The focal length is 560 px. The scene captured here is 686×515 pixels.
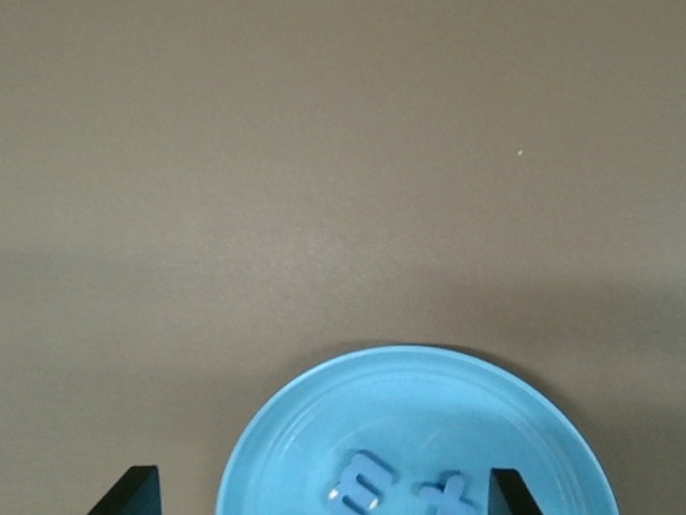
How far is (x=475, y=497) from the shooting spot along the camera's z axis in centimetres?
27.8

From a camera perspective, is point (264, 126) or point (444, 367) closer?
point (444, 367)

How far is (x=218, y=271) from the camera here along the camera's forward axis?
1.034 feet

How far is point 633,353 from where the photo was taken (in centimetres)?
27.1

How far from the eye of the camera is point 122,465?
321 millimetres

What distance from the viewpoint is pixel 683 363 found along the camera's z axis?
267 millimetres

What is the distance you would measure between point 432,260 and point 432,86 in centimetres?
9.2

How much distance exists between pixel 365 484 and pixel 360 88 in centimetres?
21.1

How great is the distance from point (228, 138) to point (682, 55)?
239 millimetres

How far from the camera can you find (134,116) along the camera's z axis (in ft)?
1.082

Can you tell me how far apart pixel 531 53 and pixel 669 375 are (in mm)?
177

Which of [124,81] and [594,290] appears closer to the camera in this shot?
[594,290]

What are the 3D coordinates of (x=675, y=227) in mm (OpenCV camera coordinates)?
(165, -15, 271)

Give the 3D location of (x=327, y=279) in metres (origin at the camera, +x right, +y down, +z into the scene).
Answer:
(-0.008, 0.012, 0.303)

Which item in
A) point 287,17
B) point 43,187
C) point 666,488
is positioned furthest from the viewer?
point 43,187

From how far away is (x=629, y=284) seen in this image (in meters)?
0.274

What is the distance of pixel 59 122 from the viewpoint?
33.9 centimetres

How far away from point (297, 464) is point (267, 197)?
146 millimetres

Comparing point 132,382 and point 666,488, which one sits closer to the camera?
point 666,488

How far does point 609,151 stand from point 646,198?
1.18 inches

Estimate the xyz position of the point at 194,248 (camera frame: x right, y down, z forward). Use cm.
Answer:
(-8.4, -0.5, 31.9)

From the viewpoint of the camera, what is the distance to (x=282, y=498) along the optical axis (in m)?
0.293

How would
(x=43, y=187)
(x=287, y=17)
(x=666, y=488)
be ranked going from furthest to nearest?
(x=43, y=187) → (x=287, y=17) → (x=666, y=488)
